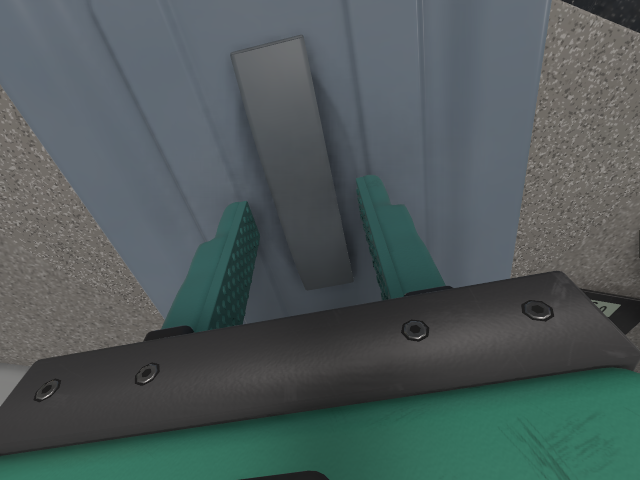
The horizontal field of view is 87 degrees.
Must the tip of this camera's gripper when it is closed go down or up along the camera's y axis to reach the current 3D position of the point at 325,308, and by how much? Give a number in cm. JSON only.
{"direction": "down", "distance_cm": 5.8}

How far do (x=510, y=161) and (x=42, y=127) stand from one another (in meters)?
0.207

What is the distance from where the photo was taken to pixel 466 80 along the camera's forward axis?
138 millimetres

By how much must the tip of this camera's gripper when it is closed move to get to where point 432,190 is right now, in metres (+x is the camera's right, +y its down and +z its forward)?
(0.064, -0.011, 0.019)

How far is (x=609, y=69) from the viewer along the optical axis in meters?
0.302

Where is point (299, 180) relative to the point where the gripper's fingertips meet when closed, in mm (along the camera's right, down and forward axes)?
(-3, -13, 2)

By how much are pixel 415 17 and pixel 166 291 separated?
0.601ft

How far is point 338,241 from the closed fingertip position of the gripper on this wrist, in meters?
0.032

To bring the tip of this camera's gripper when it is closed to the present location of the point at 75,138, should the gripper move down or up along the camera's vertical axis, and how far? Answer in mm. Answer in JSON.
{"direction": "up", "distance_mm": 29}

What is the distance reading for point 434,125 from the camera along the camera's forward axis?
15.2cm

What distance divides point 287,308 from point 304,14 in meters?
0.156

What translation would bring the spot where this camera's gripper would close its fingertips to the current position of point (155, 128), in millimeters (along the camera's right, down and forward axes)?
(-65, -34, -6)

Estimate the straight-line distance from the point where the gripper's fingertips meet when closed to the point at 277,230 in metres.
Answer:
0.036

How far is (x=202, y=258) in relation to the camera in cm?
11.5

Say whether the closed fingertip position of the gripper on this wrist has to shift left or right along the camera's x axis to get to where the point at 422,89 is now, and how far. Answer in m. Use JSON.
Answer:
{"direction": "right", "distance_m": 0.050}

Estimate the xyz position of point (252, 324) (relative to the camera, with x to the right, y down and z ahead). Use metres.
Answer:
(-0.014, 0.017, 0.068)

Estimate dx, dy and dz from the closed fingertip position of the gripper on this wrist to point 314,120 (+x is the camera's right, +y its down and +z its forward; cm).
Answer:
(0.4, -3.6, -1.2)

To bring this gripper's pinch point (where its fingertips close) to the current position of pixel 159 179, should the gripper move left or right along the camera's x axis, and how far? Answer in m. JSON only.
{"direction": "left", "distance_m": 0.071}

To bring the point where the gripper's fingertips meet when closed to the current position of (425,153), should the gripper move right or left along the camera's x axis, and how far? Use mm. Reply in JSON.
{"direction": "right", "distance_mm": 56}

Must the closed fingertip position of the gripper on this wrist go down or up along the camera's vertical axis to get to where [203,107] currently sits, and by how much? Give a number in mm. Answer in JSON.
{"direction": "up", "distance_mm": 42}
